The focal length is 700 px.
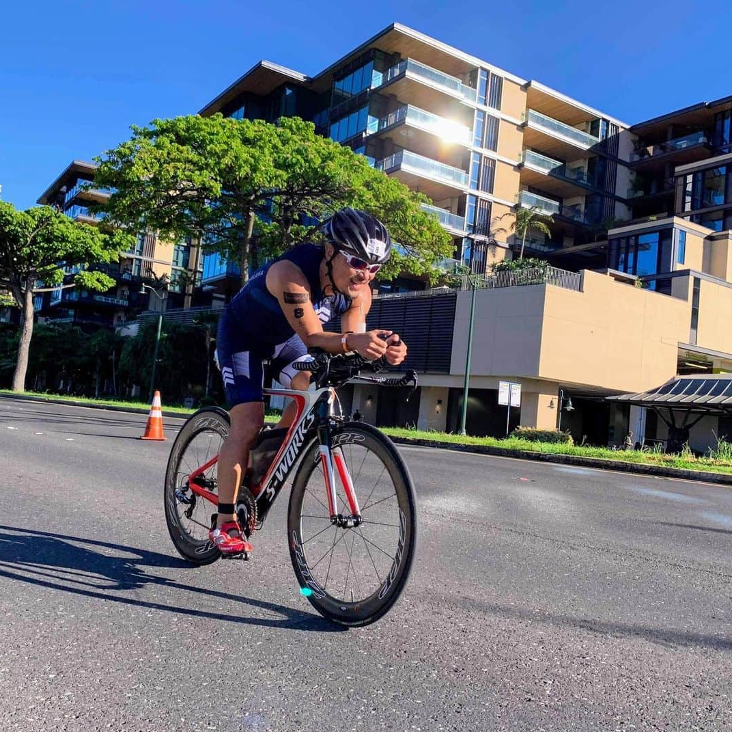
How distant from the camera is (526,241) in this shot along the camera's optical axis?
52457mm

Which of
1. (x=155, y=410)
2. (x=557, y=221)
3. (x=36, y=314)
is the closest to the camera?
(x=155, y=410)

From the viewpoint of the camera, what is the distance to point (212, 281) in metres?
55.0

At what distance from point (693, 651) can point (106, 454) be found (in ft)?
25.9

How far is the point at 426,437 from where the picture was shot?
19248 millimetres

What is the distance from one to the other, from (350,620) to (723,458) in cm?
1524

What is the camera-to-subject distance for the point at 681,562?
4.52m

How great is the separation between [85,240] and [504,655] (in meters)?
35.4

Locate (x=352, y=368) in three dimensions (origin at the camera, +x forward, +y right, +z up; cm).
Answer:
(290, -6, -1)

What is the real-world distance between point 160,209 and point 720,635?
23.0 m

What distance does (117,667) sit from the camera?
231 cm

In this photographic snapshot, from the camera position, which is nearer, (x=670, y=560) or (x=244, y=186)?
(x=670, y=560)

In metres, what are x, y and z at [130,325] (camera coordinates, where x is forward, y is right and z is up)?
(58.71, -19.59, 3.35)

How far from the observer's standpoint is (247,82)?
177 ft

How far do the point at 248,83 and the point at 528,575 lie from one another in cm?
5605

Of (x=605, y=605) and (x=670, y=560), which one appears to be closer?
(x=605, y=605)

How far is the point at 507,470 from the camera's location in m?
11.4

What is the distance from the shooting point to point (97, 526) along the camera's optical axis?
4443 millimetres

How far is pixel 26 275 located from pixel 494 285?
923 inches

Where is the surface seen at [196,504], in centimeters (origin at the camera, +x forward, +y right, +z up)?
(376, -90, -74)

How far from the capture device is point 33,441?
10.4 meters

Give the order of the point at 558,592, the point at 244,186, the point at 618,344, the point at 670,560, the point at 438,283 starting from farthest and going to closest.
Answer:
the point at 438,283
the point at 618,344
the point at 244,186
the point at 670,560
the point at 558,592
